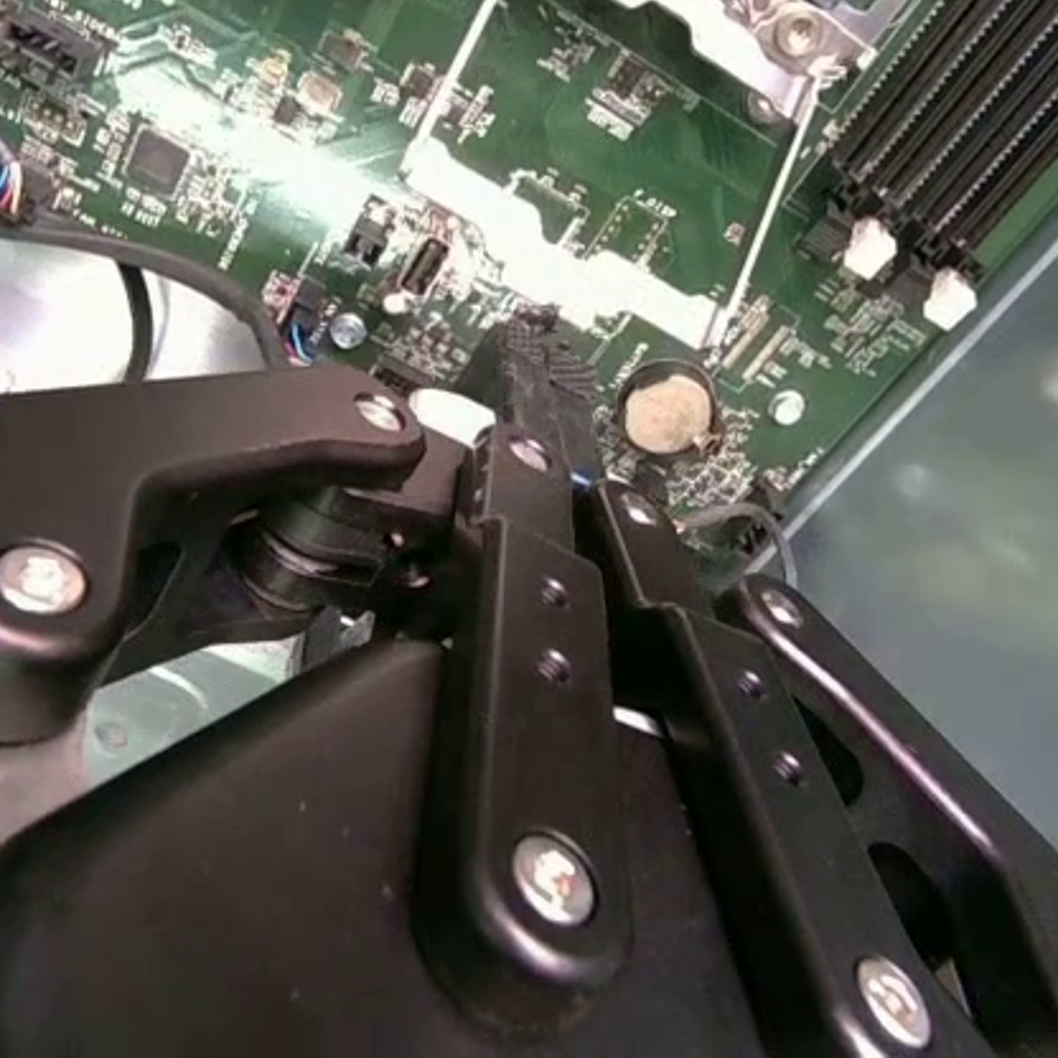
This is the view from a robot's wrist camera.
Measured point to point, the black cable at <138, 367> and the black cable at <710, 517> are 5.5 inches apart.
